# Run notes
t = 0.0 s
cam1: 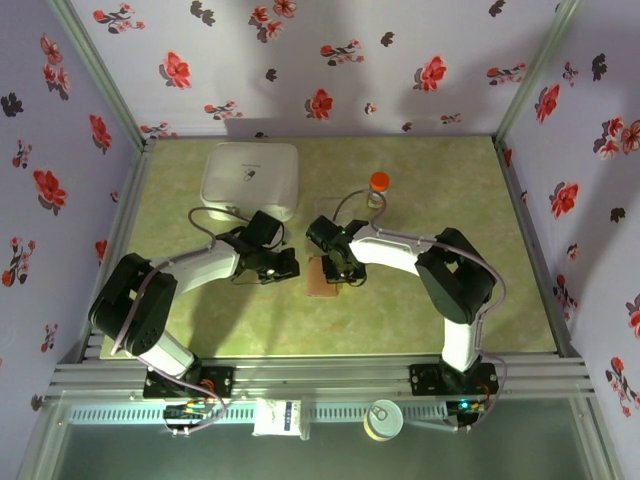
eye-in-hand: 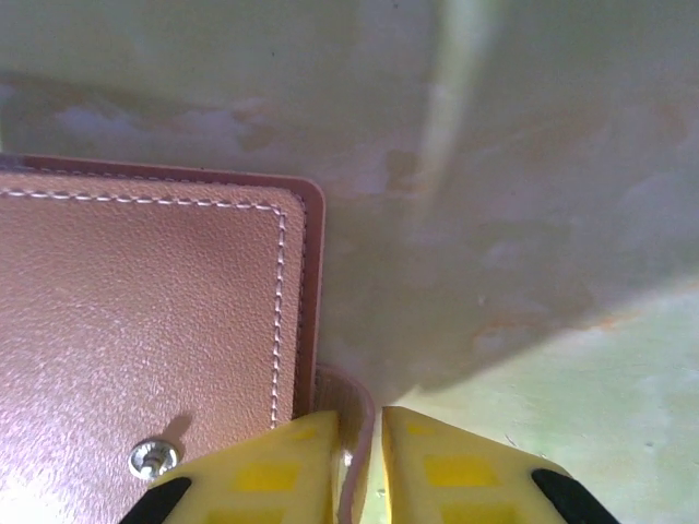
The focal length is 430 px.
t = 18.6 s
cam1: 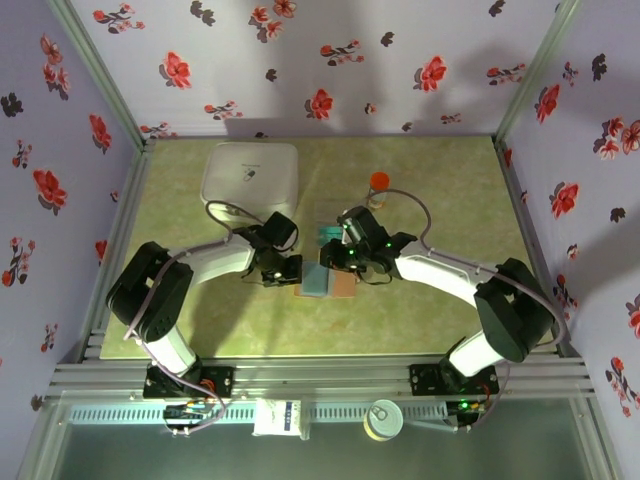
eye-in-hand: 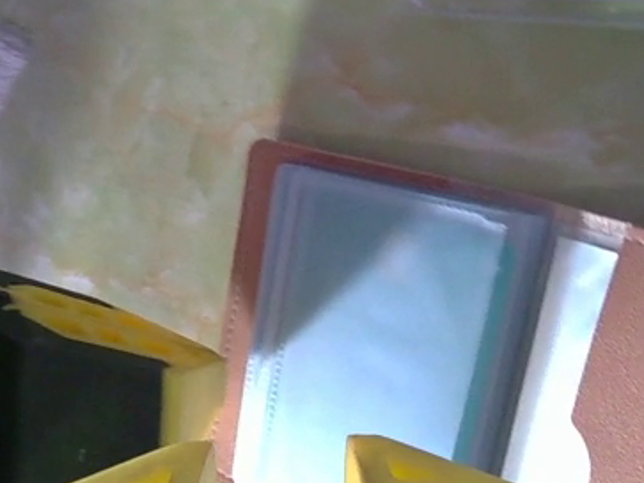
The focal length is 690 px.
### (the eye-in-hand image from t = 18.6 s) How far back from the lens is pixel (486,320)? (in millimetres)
154 mm.

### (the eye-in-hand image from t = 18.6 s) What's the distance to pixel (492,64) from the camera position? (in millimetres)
162 mm.

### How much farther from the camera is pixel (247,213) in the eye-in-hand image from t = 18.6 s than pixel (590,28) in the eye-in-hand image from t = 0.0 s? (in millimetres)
123 mm.

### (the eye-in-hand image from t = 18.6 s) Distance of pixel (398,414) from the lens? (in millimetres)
168 mm.

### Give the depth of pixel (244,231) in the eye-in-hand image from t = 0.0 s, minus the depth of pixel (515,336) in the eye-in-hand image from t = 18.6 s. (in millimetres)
-75 mm.

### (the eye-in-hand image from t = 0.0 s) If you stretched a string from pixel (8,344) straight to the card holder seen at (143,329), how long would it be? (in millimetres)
26 mm.

